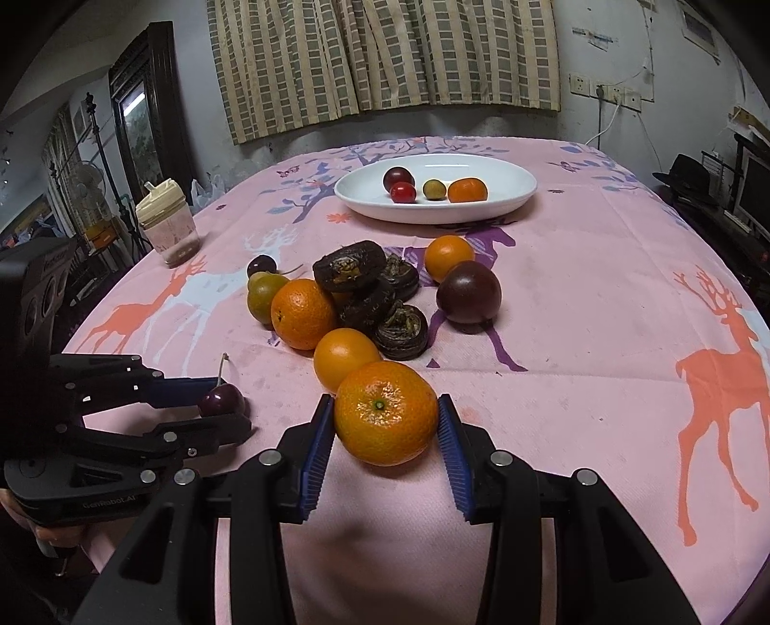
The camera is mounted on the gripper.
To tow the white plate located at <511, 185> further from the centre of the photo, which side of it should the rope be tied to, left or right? right
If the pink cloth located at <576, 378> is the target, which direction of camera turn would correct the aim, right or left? right
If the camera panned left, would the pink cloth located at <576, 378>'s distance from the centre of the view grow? yes
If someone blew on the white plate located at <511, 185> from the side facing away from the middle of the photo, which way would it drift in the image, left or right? left
